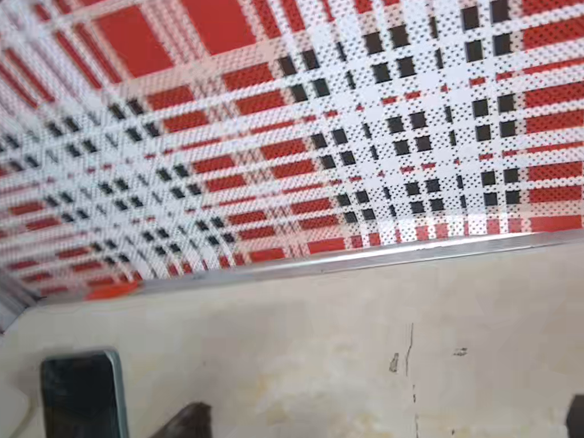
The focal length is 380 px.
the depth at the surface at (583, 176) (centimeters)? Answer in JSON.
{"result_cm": 43}
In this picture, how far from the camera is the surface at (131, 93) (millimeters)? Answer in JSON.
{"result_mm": 576}
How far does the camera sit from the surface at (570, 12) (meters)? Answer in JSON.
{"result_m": 0.34}
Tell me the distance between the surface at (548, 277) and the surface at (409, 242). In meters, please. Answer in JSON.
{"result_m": 0.23}
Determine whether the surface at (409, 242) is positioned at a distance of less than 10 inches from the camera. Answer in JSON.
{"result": false}
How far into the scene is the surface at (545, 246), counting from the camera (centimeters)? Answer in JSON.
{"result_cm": 44}
